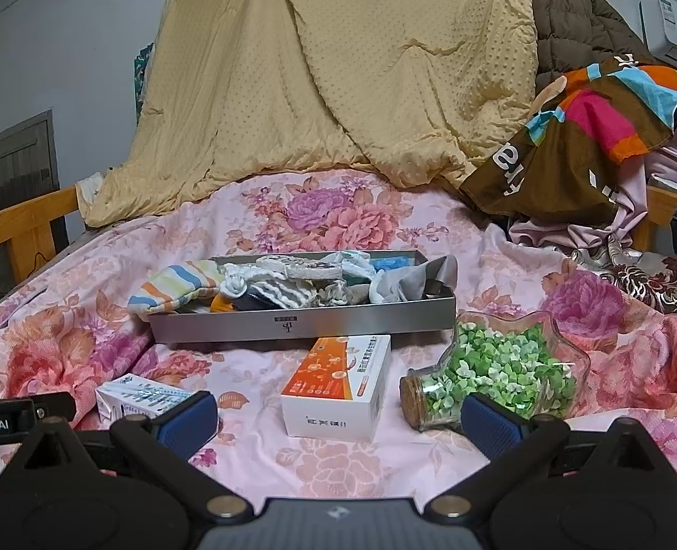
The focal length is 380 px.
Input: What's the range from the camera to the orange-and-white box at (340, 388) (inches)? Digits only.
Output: 12.1
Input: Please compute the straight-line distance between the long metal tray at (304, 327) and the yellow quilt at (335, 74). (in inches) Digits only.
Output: 31.9
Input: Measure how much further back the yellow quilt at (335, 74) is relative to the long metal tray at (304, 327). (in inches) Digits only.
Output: 21.3
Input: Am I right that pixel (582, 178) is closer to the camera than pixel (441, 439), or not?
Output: No
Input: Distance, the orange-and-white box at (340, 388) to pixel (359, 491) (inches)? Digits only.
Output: 3.5
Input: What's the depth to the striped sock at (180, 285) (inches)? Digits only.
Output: 16.7
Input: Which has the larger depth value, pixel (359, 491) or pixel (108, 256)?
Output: pixel (108, 256)
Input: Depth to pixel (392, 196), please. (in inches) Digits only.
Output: 30.9
